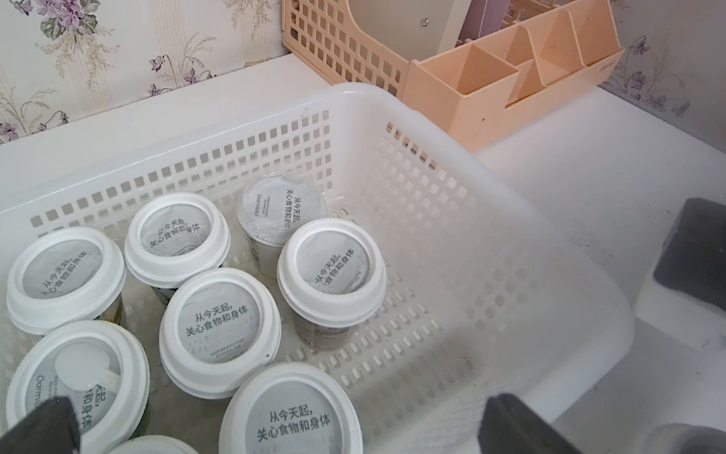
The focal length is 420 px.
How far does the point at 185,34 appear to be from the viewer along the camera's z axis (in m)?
0.514

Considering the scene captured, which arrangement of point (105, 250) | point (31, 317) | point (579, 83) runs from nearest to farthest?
1. point (31, 317)
2. point (105, 250)
3. point (579, 83)

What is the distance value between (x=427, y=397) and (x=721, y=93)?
0.578m

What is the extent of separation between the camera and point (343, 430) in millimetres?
227

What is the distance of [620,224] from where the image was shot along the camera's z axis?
46.7 centimetres

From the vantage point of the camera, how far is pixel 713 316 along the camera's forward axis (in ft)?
0.607

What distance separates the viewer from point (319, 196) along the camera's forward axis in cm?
34.5

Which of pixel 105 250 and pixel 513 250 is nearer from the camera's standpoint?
pixel 105 250

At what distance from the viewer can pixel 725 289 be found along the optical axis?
7.40 inches

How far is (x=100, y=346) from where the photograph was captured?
0.222 meters

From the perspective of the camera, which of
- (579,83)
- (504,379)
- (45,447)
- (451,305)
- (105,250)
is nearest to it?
(45,447)

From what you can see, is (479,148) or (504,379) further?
(479,148)

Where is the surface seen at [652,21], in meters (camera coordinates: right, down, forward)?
(0.388, -0.269, 0.643)

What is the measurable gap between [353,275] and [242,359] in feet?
0.294

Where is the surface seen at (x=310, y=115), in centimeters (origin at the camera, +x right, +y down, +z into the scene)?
(-4.7, -9.1, 36.0)

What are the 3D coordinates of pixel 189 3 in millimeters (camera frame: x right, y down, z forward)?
(-224, -271, 494)

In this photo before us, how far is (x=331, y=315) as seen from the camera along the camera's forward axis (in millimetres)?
269

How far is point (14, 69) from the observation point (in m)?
0.403

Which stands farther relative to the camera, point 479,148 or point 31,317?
point 479,148

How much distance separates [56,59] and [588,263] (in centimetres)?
54.8

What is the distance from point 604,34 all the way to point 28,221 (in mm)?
666

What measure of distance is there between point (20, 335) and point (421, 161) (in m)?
0.304

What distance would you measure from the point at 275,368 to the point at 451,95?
29.4cm
